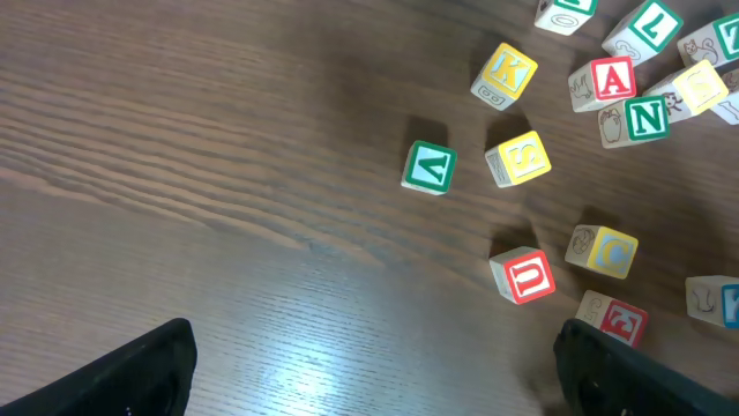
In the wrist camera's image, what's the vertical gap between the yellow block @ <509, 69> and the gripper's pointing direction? 4.5 centimeters up
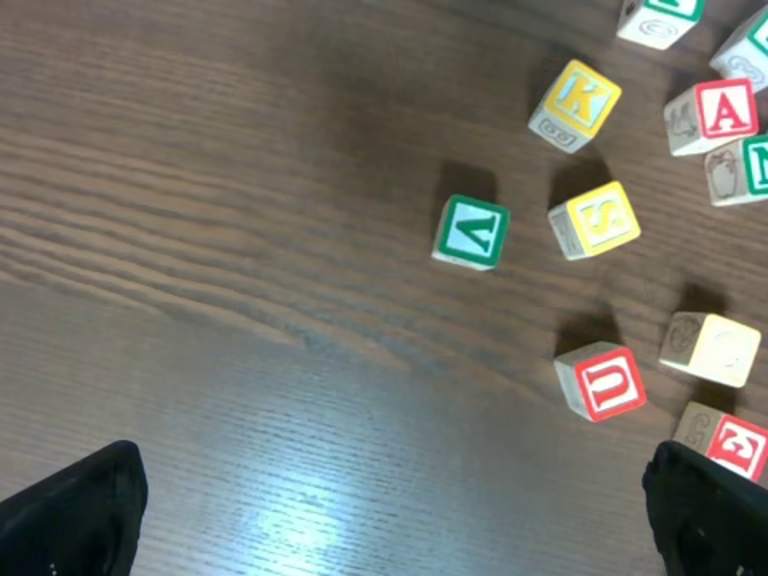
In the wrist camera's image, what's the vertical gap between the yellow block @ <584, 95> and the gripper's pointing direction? 4.5 centimeters up
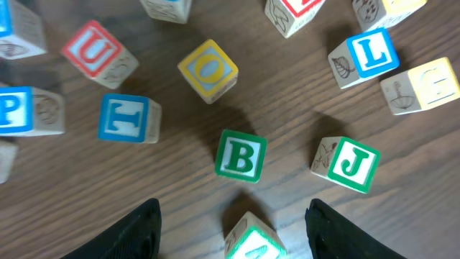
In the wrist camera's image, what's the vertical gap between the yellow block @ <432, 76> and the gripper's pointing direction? 3.5 centimeters up
